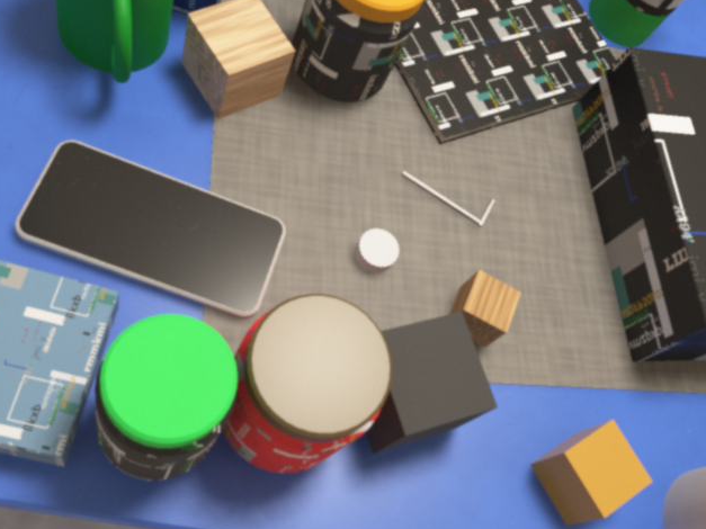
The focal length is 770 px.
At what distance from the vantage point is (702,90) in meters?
0.549

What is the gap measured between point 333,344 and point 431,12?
330 millimetres

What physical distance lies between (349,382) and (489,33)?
352 millimetres

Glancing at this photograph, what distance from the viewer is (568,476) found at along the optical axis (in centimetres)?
45.6

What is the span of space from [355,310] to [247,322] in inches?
4.13

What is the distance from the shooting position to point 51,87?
496mm

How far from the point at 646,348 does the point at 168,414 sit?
334mm

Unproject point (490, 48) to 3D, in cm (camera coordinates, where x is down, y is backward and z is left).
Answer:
(-16.8, -60.1, -10.7)

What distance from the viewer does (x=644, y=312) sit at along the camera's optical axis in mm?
524

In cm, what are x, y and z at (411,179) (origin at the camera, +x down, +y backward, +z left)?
(-5.9, -54.1, -4.1)

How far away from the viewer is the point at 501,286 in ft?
1.619

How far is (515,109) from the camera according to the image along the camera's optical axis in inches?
22.98

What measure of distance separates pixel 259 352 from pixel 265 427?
0.120ft

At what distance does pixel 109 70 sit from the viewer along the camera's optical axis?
1.671 ft

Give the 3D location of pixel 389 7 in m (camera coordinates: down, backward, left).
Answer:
(-0.155, -0.466, -0.022)

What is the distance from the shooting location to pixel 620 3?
24.89 inches

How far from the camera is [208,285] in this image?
1.520ft
